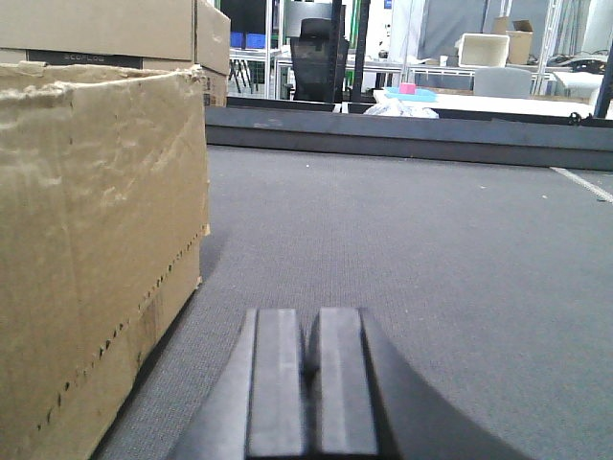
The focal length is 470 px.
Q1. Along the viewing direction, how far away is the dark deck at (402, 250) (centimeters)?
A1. That's 55.0cm.

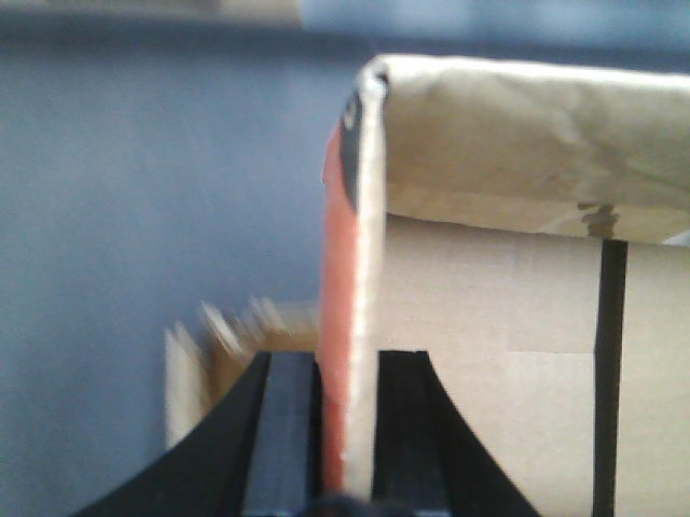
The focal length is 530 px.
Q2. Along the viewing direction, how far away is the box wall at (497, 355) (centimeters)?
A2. That's 20.2cm.

